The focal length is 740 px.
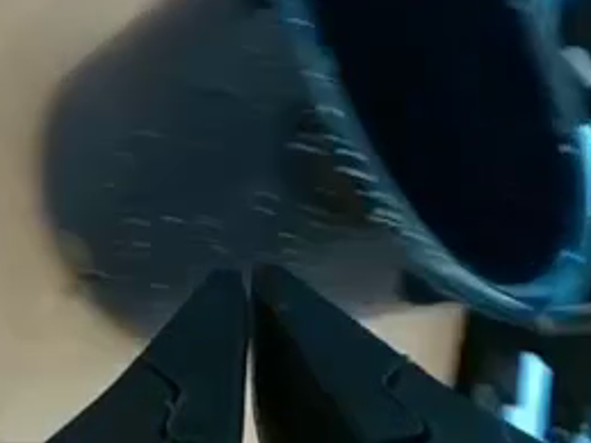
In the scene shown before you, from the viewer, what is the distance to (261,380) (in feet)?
0.298

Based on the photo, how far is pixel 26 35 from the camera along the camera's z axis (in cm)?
18.2

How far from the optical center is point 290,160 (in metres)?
0.128

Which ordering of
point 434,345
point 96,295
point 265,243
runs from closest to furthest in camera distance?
point 265,243
point 96,295
point 434,345

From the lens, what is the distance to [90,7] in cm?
20.1

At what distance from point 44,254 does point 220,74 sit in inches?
2.64

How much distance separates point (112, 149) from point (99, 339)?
4.7cm

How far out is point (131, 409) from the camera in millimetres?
64

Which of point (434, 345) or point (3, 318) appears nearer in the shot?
point (3, 318)

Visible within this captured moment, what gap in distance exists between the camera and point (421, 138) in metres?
0.201

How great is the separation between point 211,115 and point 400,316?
0.500ft

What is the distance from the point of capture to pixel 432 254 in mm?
131

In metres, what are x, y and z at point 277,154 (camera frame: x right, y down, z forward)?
(-0.004, -0.012, 0.129)

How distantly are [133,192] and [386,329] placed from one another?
0.132 metres

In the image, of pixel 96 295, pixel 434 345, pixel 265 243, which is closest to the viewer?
pixel 265 243

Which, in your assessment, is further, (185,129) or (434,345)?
(434,345)

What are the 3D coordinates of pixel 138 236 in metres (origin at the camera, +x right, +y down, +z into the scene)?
(-0.035, 0.003, 0.162)

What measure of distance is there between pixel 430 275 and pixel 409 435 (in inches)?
2.82

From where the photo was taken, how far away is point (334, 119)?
4.71 inches

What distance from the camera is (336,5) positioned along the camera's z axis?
0.187 meters

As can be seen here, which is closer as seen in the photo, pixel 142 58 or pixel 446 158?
pixel 142 58

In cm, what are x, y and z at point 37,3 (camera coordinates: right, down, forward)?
(-6.9, -5.9, 18.7)

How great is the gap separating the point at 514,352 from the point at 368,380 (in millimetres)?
234
